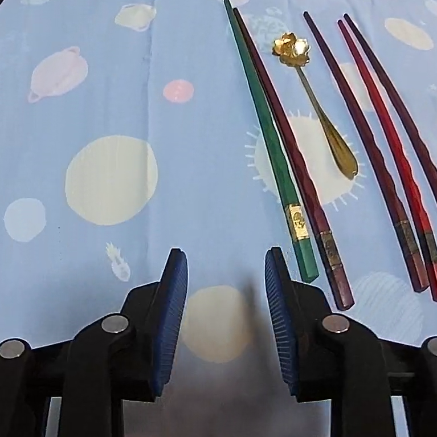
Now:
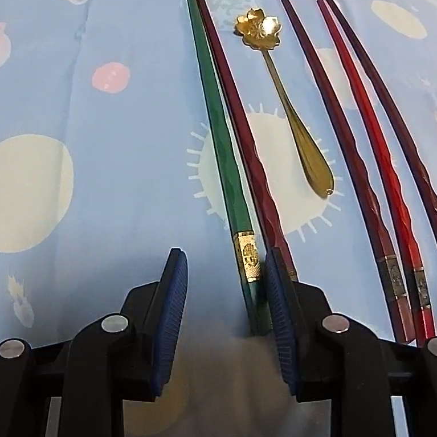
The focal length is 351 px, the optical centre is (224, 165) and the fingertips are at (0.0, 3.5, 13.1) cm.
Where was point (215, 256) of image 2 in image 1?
[271, 223]
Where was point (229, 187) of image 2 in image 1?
[279, 171]
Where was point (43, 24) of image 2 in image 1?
[112, 48]
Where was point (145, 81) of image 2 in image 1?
[206, 93]
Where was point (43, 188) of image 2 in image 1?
[132, 176]
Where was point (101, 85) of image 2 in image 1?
[171, 97]
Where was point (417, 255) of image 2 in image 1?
[427, 222]
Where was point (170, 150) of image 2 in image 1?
[231, 146]
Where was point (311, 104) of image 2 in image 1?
[337, 108]
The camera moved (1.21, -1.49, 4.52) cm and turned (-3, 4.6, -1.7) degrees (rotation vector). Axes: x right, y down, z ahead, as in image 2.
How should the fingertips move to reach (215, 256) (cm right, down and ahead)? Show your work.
Same point in image 1: (271, 223)
Lens distortion: small
Corrected for the turn = (271, 223) rotated by (3, -4.6, 1.7) degrees = (241, 205)
Parallax in y = 205 - 256 = -51 px
Pixels from centre = 205 - 165 = 40 px
Depth = (focal length * move down - pixels from centre * move ahead) / parallax = (351 * (-1.49) - 40 * 4.52) / (-51) = (-522.99 - 180.8) / (-51) = -703.79 / (-51) = 13.8 cm
Right of the camera = (x - centre x) * depth / focal length = (215 - 224) * 13.8 / 351 = -0.4 cm
Down from the camera = (y - centre y) * depth / focal length = (256 - 165) * 13.8 / 351 = 3.6 cm
Offset = (right, down, depth) - fingertips = (-0.4, 3.6, 13.8) - (0.0, 3.5, 13.1) = (-0.4, 0.1, 0.7) cm
Between the fingers? maybe
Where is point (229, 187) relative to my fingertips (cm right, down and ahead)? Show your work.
Same point in image 1: (279, 171)
Lens distortion: small
Corrected for the turn = (279, 171) rotated by (3, -4.6, 1.7) degrees = (251, 154)
Parallax in y = 154 - 187 = -33 px
Pixels from centre = 154 - 165 = -11 px
Depth = (focal length * move down - pixels from centre * move ahead) / parallax = (351 * (-1.49) - (-11) * 4.52) / (-33) = (-522.99 - (-49.72)) / (-33) = -473.27 / (-33) = 14.3 cm
Right of the camera = (x - centre x) * depth / focal length = (229 - 224) * 14.3 / 351 = 0.2 cm
Down from the camera = (y - centre y) * depth / focal length = (187 - 165) * 14.3 / 351 = 0.9 cm
Offset = (right, down, depth) - fingertips = (0.2, 0.9, 14.3) - (0.0, 3.5, 13.1) = (0.2, -2.6, 1.2) cm
Between the fingers? no
